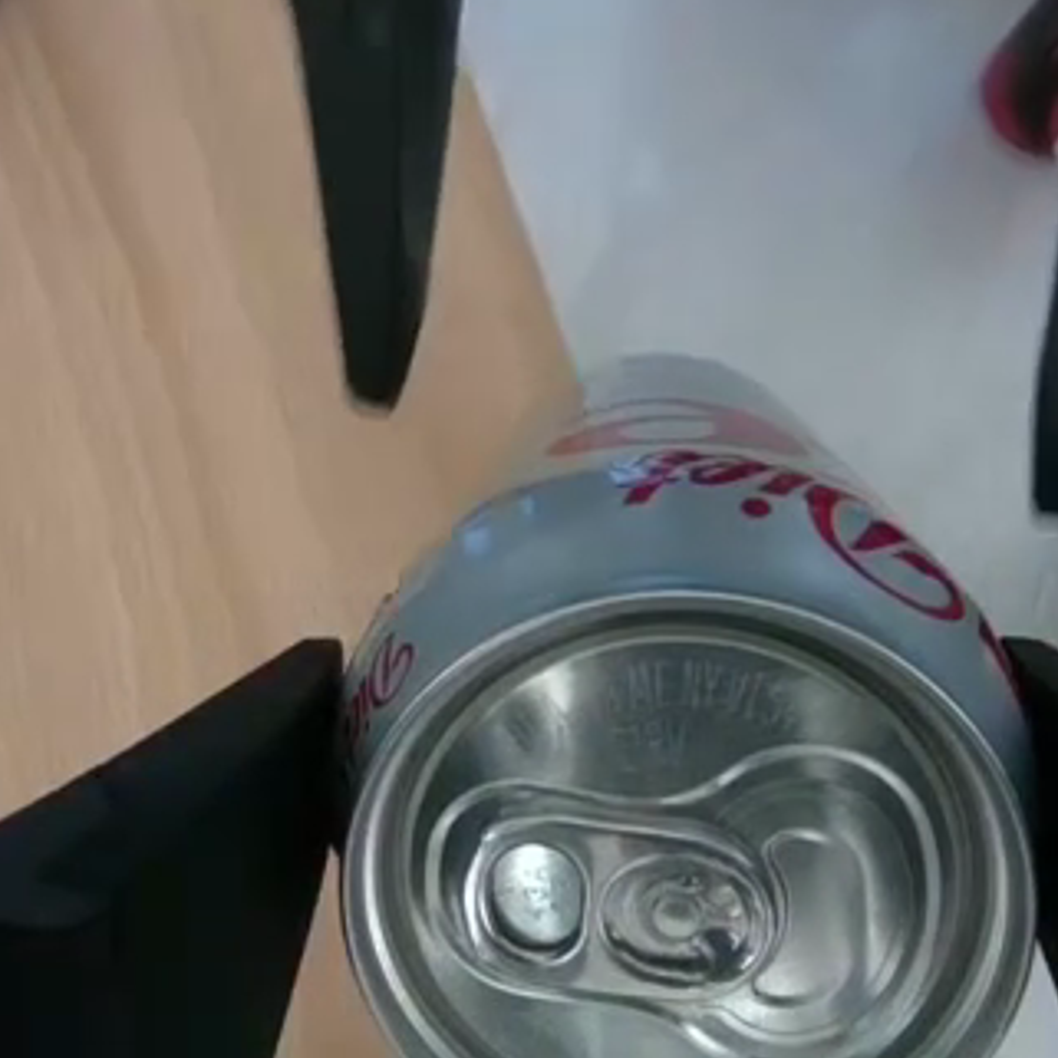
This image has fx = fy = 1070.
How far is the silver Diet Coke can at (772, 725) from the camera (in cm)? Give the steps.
Real size ≈ 5.5 cm
Opposite edges: (344, 725), (1026, 725)
Size in the image = 1026 − 344 = 682 px
Depth = focal length × real size ÷ size in the image = 1070 × 5.5 ÷ 682 = 8.6 cm
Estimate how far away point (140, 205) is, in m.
0.278
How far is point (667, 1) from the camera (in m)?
0.472
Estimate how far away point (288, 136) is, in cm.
28.5
